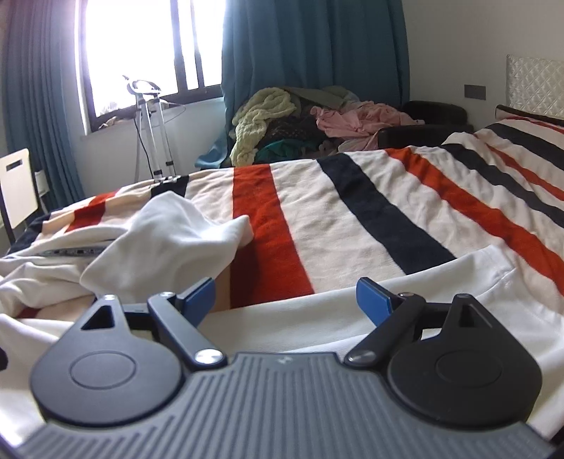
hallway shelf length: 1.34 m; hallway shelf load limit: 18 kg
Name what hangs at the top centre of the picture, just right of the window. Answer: A blue curtain
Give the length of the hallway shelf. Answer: 1.34 m
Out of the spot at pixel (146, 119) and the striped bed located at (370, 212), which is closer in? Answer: the striped bed located at (370, 212)
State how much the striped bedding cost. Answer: Can't tell from the photo.
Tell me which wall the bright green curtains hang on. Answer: The curtains are blue, not green; they hang by the window.
